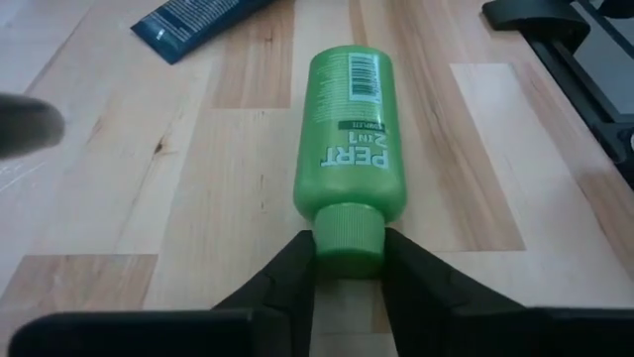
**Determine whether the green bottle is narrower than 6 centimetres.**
Yes.

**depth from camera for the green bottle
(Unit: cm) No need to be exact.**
10 centimetres.

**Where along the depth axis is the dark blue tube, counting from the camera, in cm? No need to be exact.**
18 centimetres.

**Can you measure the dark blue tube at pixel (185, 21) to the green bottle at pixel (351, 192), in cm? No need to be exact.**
15 centimetres.

